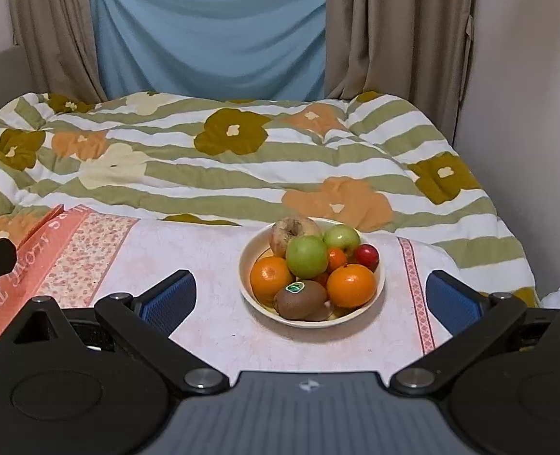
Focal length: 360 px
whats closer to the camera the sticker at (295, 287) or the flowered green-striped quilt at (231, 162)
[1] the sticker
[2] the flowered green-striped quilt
[1]

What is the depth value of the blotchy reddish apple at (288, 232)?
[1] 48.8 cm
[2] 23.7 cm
[1]

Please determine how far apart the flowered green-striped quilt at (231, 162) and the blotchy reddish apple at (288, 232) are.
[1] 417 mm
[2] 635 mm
[2]

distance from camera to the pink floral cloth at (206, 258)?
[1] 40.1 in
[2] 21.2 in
[2]

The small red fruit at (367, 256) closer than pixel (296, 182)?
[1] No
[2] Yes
[2]

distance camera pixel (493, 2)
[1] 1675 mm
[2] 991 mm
[2]

